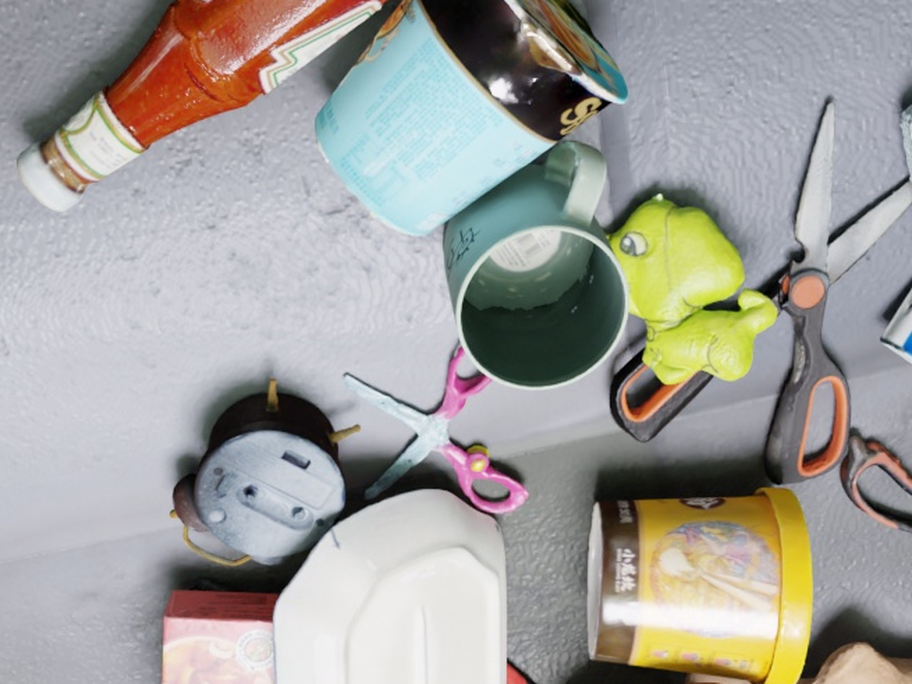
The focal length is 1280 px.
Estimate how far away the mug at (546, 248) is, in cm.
63.1
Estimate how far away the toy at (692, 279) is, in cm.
67.3
